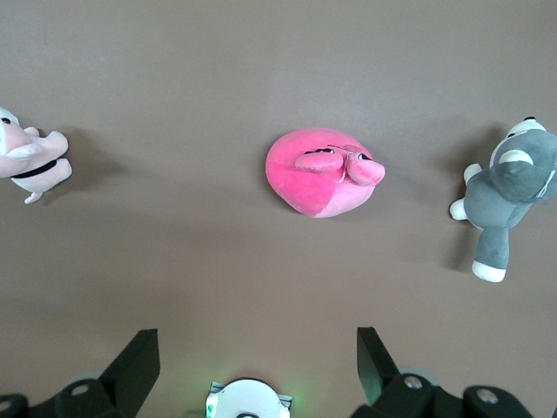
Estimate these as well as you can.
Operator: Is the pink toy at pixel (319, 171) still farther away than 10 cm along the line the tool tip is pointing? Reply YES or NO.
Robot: YES
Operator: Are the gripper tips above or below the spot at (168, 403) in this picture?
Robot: above
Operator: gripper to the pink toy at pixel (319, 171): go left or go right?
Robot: right
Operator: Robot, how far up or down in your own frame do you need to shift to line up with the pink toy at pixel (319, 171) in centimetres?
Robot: up 7.7
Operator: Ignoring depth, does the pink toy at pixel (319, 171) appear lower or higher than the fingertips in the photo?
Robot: higher
